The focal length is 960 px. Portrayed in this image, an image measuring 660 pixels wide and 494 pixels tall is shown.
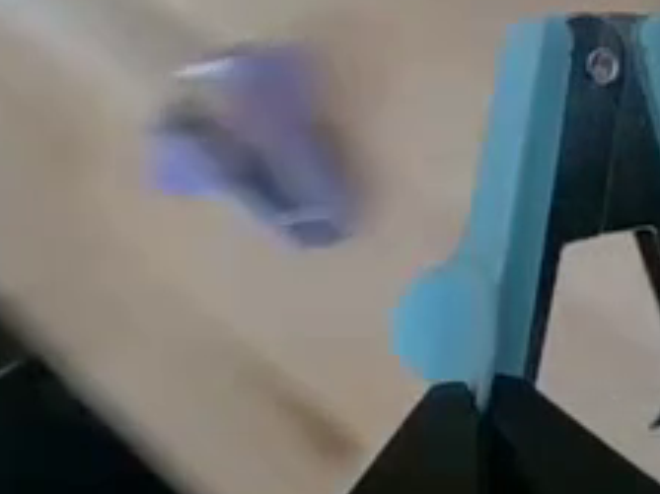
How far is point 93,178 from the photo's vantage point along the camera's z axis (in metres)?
0.33

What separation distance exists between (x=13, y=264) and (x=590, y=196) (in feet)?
1.07

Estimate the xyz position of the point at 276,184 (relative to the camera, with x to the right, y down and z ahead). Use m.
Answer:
(-0.013, -0.016, 0.247)

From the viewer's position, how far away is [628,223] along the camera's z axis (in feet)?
0.38

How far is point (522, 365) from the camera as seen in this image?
0.354ft

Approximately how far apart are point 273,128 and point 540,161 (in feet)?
0.43

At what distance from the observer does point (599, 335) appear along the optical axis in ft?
0.70

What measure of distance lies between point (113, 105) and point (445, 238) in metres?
0.13

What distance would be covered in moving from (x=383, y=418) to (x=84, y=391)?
0.566ft

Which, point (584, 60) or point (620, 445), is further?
point (620, 445)

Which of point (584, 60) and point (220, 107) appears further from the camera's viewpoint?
point (220, 107)

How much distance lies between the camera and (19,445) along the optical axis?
412 mm

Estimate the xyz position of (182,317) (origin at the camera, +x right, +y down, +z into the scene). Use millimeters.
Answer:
(-50, 24, 330)

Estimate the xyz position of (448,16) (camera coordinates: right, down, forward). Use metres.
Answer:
(0.026, -0.050, 0.207)

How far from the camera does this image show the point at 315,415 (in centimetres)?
30.0

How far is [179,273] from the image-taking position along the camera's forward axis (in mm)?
320

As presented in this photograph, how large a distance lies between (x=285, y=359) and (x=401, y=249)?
2.80 inches

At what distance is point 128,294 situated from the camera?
1.142 feet

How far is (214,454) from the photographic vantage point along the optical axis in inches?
13.90

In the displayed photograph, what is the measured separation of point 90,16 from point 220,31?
5.8cm
